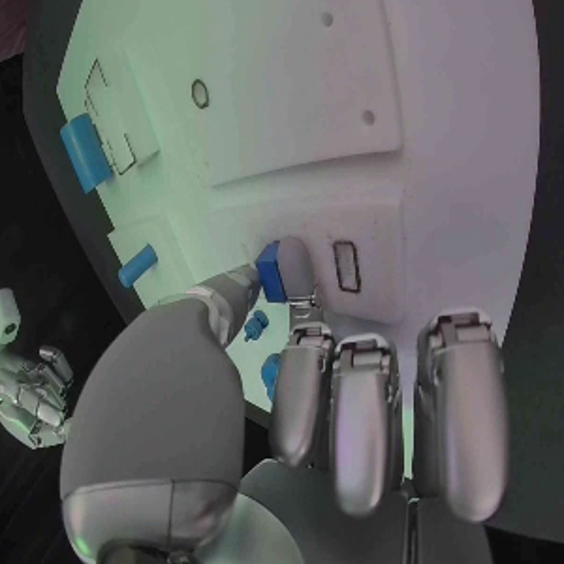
I want to know how far the surface at (78, 83) is from the camera. Measure in metres. Estimated at 0.164 m.
I want to know how far the surface at (138, 192) is from the camera. Measure in metres. Estimated at 0.196 m.
I want to know how far the surface at (183, 145) is from the camera. Measure in metres. Estimated at 0.145 m.
I want to know how far the surface at (249, 61) is from the camera. Measure in metres. Estimated at 0.093 m.
I want to know how far the surface at (117, 160) is from the camera. Measure in metres. Estimated at 0.158 m.
I want to know how far the surface at (149, 230) is from the camera. Measure in metres. Estimated at 0.202 m.
Depth to the surface at (288, 64), please. Measure in metres. 0.087 m or so.
